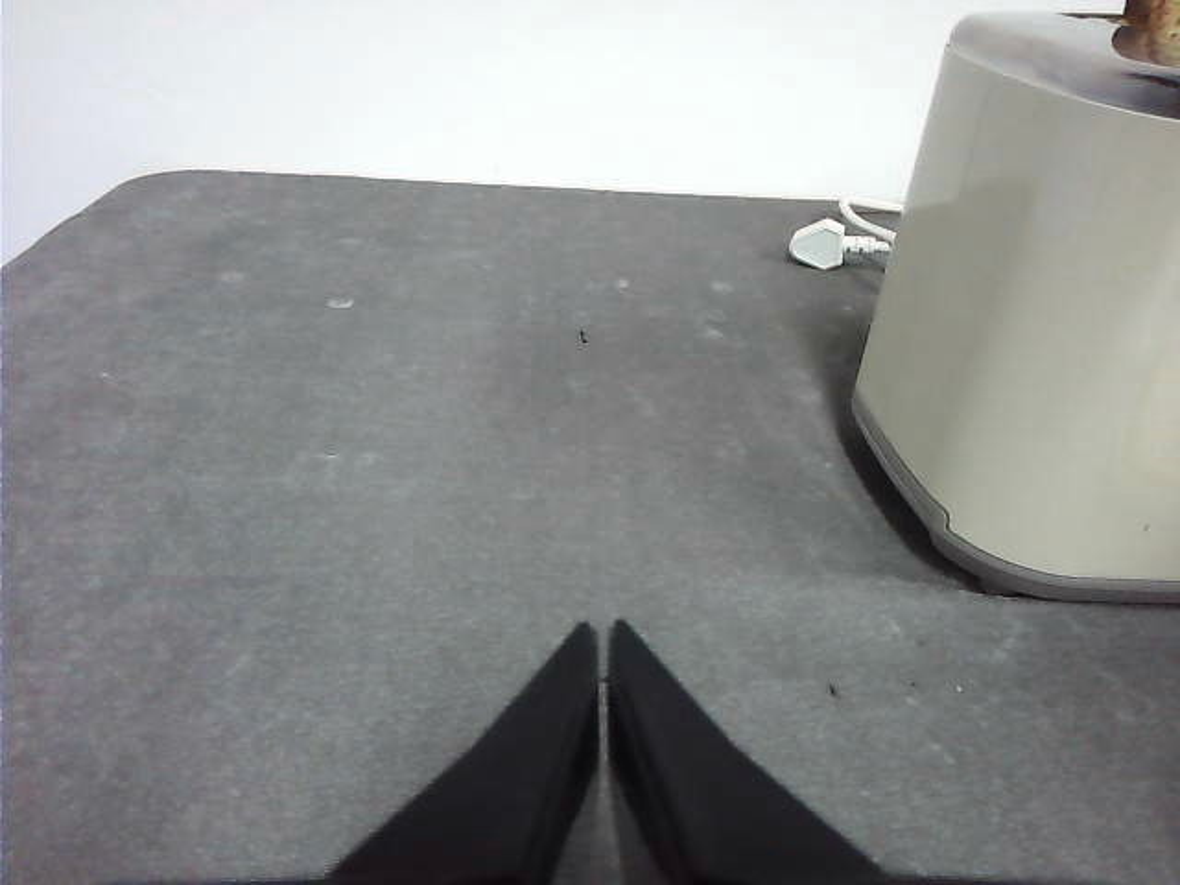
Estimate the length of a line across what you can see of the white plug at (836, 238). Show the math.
Actual span: about 3.1 cm
Opposite edges: (831, 219), (843, 262)
Span in pixels = sqrt((843 - 831)^2 + (262 - 219)^2) = 45 px
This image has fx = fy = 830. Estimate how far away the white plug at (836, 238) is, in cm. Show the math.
Distance = focal length * actual span / span in pixels = 830 * 3.1 / 45 = 57.2 cm
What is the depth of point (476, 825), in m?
0.074
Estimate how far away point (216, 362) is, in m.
0.424
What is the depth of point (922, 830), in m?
0.233
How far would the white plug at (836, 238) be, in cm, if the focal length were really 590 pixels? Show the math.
Distance = focal length * actual span / span in pixels = 590 * 3.1 / 45 = 40.6 cm
